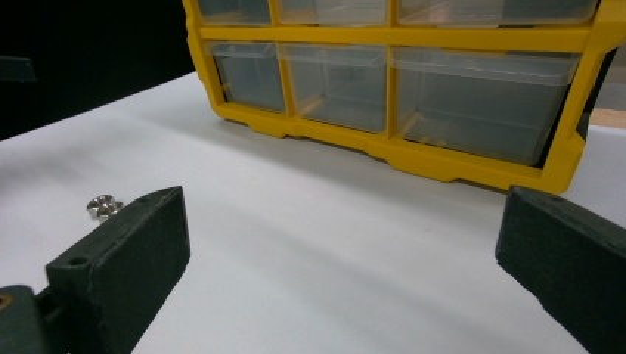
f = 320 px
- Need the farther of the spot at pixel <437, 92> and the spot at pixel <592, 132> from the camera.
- the spot at pixel <592, 132>
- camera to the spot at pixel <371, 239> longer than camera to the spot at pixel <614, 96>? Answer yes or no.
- no
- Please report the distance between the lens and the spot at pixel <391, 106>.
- 27.5 centimeters
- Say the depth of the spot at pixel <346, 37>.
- 26.2 centimeters
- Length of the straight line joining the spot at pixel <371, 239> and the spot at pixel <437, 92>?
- 12.7 centimeters
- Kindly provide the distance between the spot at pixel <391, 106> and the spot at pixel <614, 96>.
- 29.1 centimeters
